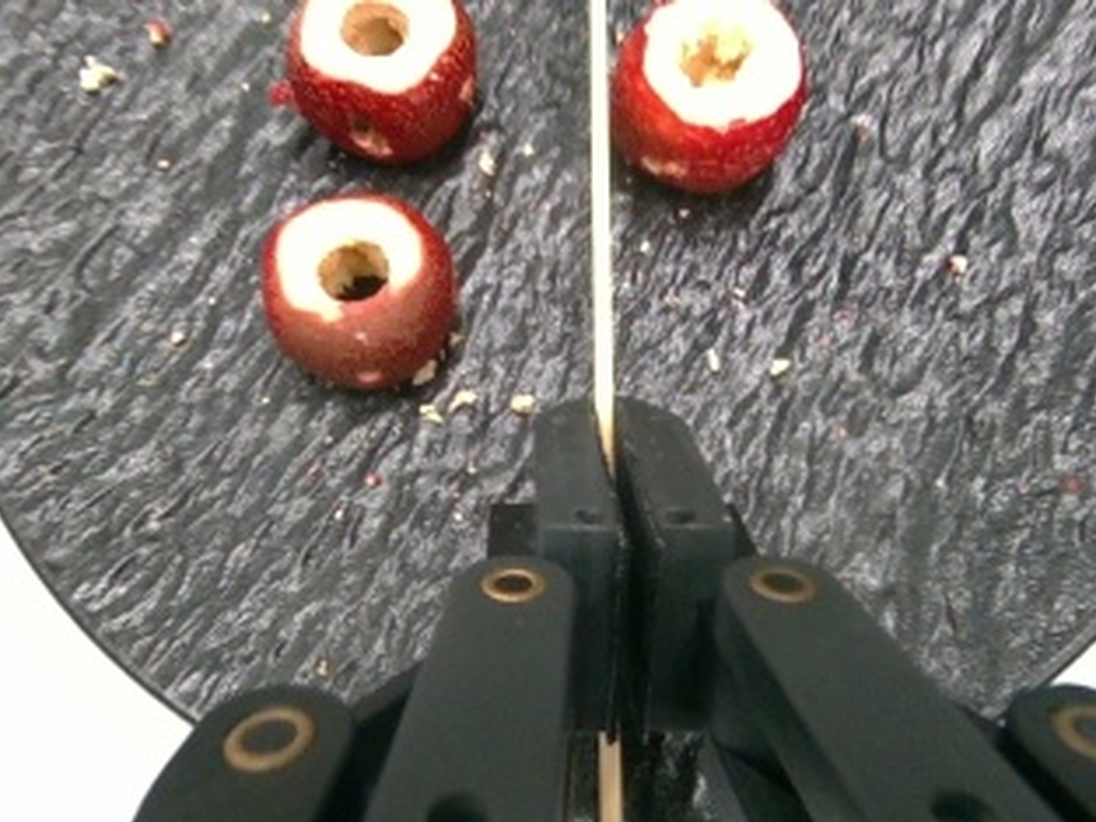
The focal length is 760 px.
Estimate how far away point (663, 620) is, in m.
0.077
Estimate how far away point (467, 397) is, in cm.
12.4
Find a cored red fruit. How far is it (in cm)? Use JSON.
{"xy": [709, 75], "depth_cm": 11.7}
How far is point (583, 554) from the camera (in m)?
0.077
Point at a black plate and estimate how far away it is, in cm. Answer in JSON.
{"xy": [971, 452], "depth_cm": 11.4}
